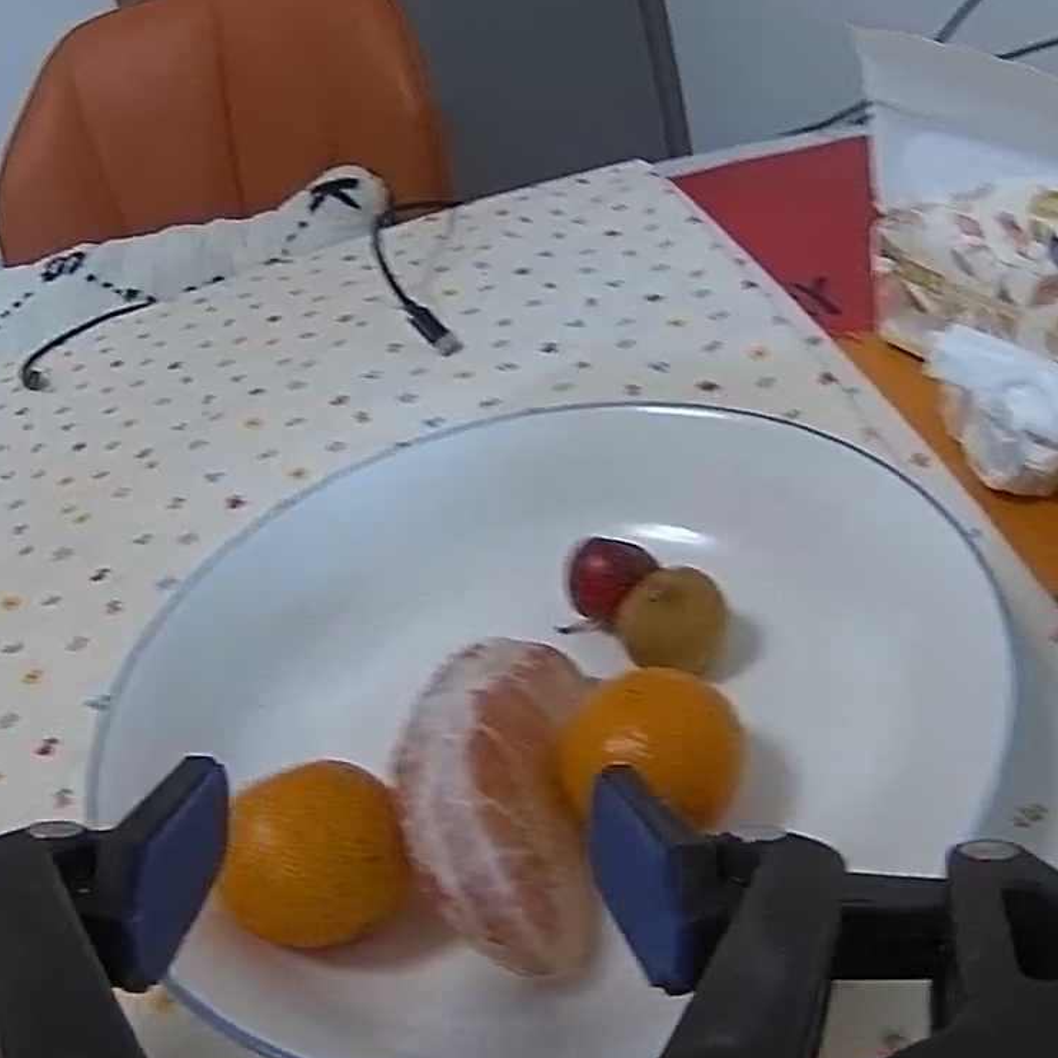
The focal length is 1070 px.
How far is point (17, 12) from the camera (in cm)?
153.4
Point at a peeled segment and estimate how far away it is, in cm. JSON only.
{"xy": [496, 845], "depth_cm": 18.9}
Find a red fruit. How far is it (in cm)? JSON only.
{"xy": [606, 568], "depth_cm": 26.6}
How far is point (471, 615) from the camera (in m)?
0.294
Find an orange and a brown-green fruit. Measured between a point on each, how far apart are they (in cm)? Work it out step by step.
Orange: pixel (313, 865), depth ≈ 20.0 cm
Brown-green fruit: pixel (671, 619), depth ≈ 24.6 cm
Offset in the image plane ≈ 9.2 cm
Depth offset = 24.6 - 20.0 = 4.6 cm
Distance = √(offset in the image plane² + depth offset²) = √(9.2² + 4.6²) = 10.3 cm
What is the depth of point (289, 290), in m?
0.569
